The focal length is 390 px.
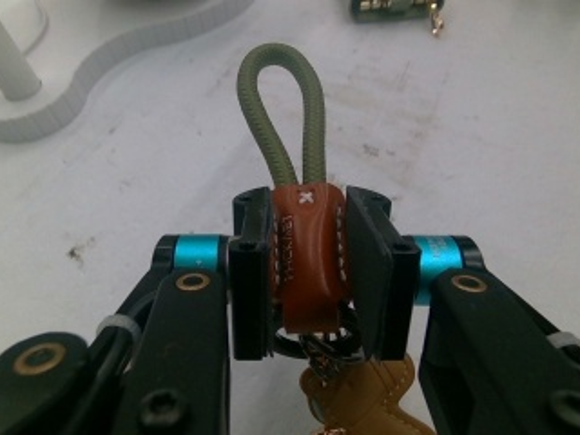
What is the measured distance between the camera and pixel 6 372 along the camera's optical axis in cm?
5.4

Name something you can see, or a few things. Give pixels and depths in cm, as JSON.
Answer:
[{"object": "key fob", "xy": [307, 260], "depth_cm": 9.7}]

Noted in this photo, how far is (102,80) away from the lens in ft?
0.76

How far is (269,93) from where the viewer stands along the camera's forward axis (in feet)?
0.73

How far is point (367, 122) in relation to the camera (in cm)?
20.8

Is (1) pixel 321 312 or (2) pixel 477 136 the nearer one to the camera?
(1) pixel 321 312

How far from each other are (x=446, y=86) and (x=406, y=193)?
0.08 m

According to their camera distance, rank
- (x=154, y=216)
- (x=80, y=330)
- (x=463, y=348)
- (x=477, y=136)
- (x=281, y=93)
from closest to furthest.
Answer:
(x=463, y=348) < (x=80, y=330) < (x=154, y=216) < (x=477, y=136) < (x=281, y=93)

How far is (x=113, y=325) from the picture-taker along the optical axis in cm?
7.0

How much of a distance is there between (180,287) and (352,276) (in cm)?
4.3

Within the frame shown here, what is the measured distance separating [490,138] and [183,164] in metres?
0.15

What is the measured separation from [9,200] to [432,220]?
0.20 meters

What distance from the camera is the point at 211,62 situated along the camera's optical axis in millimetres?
240

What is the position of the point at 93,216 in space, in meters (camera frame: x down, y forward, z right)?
(0.000, 0.177, -0.091)

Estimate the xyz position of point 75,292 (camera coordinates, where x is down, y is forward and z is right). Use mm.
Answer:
(31, 156, -88)

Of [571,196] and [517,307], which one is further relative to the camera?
[571,196]

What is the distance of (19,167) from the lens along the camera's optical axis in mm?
195

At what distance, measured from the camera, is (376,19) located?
261 mm
